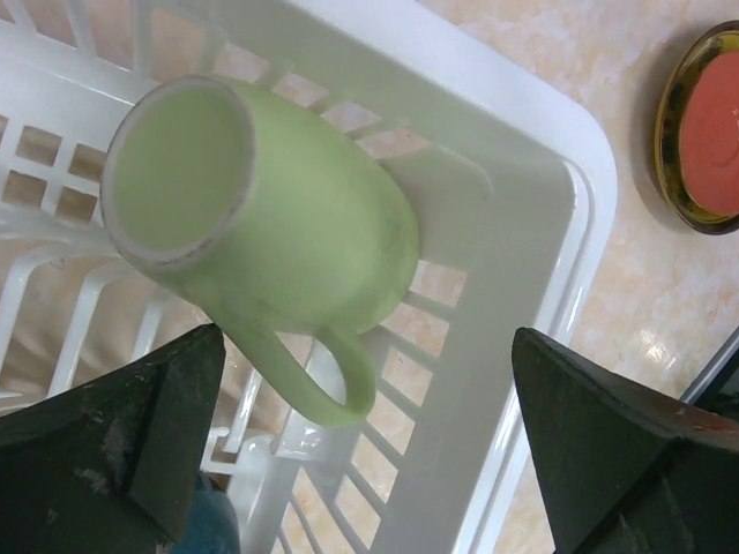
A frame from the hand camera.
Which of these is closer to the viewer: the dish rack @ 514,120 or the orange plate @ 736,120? The dish rack is nearer the lens.
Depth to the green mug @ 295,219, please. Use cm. It's about 14.2 cm away.
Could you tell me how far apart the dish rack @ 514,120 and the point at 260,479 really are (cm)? I'd say 22.9 cm.
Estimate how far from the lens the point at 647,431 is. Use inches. I'd say 3.1 in.
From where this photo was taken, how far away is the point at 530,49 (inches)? About 12.1 in.
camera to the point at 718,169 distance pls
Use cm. Maybe 37.3 cm.
